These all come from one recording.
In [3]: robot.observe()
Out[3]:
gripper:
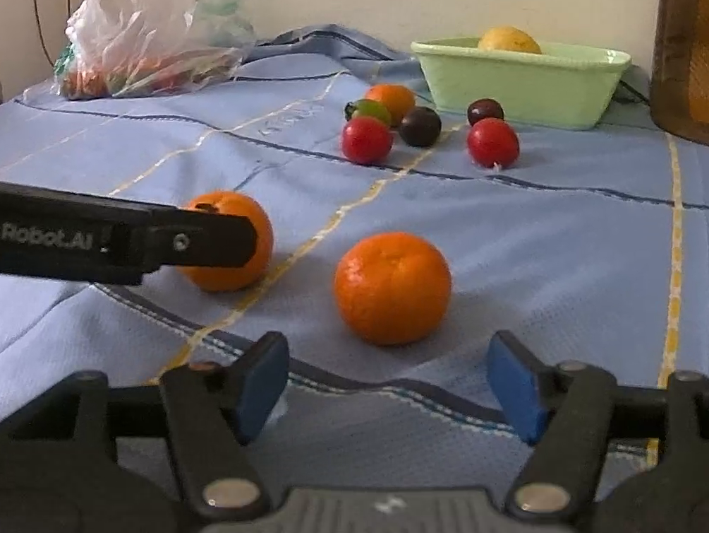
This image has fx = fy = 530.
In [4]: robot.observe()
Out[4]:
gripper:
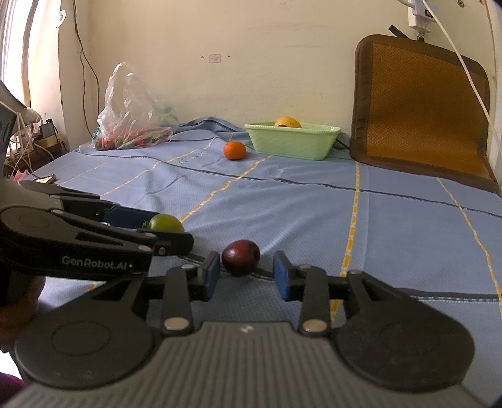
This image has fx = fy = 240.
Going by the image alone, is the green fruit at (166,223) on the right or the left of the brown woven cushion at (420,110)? Left.
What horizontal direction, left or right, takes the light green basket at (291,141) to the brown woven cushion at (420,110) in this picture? Right.
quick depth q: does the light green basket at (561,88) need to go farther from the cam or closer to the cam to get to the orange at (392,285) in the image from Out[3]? Closer.
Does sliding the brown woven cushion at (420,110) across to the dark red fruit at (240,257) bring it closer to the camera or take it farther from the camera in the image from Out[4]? Closer.
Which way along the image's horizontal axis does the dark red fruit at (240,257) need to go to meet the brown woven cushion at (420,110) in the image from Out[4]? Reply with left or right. Right.
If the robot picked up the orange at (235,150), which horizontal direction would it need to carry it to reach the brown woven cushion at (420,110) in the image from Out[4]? Right.
